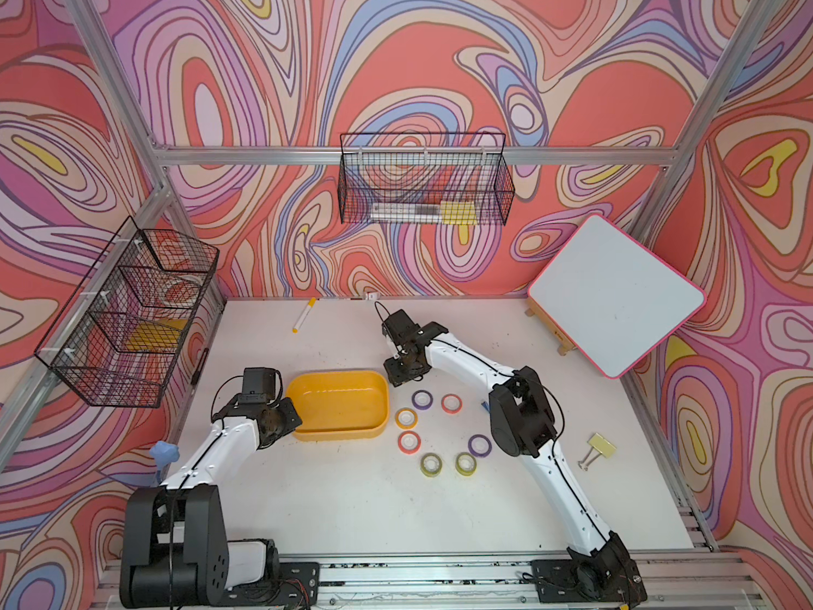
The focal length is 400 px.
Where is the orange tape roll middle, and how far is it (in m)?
(406, 418), 0.972 m
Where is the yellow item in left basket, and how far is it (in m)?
(157, 334), 0.725 m
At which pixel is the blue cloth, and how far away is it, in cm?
(164, 453), 67.0 cm
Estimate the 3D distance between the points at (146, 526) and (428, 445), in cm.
61.5
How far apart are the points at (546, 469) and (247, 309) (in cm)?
95.1
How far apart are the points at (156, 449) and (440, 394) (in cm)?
61.9
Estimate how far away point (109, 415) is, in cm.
79.6
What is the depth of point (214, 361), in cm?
110.1
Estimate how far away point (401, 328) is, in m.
0.858
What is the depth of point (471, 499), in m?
0.854
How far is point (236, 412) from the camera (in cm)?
64.3
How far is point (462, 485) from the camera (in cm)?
87.2
